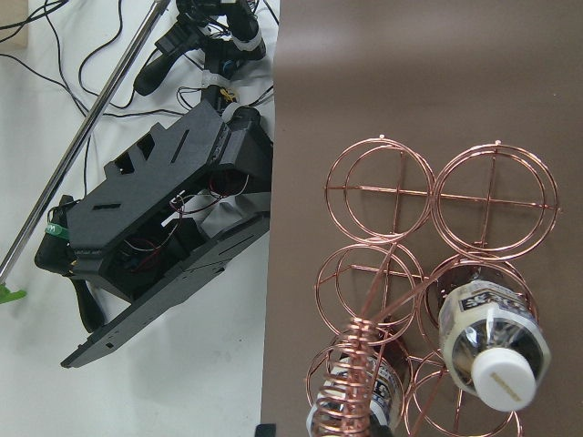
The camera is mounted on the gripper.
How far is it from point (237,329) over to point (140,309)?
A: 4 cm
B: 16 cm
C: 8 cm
B: 16 cm
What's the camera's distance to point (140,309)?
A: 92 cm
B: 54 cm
B: 54 cm
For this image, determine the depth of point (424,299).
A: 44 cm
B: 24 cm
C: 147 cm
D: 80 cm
A: 44 cm
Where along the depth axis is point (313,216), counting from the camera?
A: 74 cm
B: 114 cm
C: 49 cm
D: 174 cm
C: 49 cm
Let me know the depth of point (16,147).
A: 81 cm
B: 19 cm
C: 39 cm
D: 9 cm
A: 81 cm
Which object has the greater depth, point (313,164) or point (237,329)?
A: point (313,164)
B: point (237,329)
B: point (237,329)
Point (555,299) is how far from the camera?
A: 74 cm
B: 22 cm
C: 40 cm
C: 40 cm
